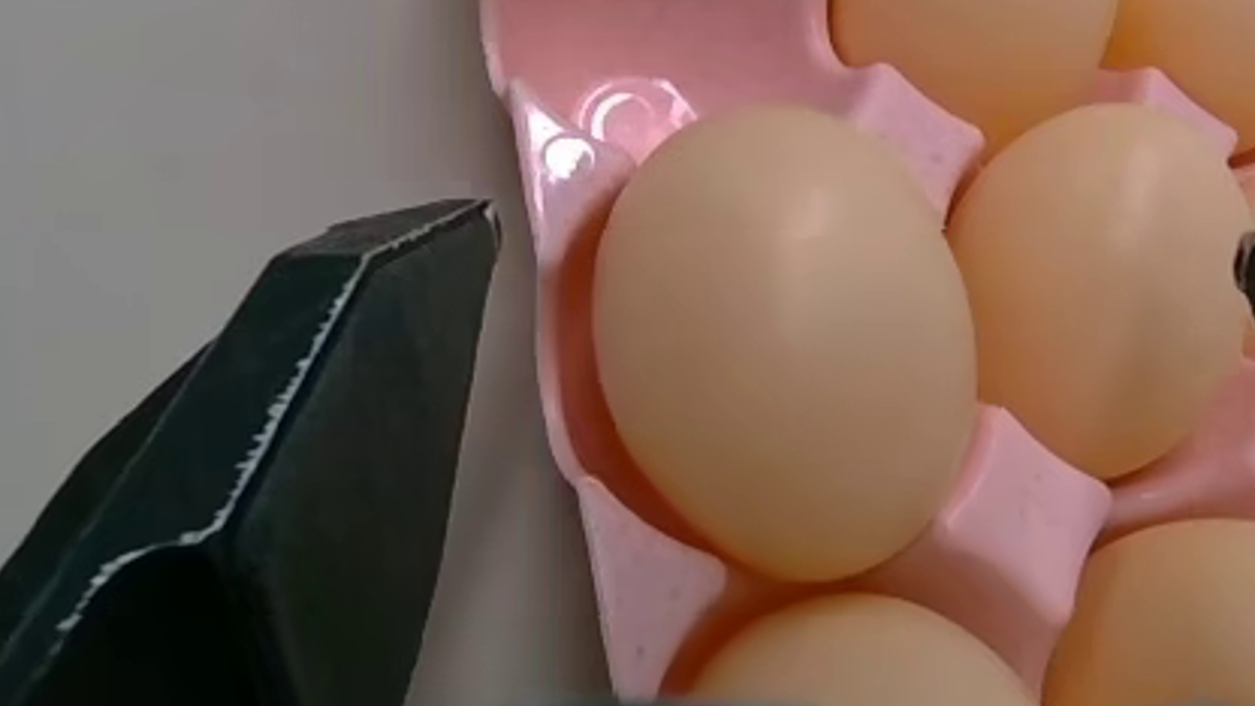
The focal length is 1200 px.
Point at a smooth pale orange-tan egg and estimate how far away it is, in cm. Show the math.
Pixel: (785, 345)
Endpoints: (710, 118), (859, 567)
Apparent size = sqrt((859 - 710)**2 + (567 - 118)**2) = 473 px
Physical size ~ 4.7 cm
Depth = focal length * physical size / apparent size = 1200 * 4.7 / 473 = 11.9 cm
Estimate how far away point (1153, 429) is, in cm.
13.6
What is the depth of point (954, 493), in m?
0.12
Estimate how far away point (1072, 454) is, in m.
0.13
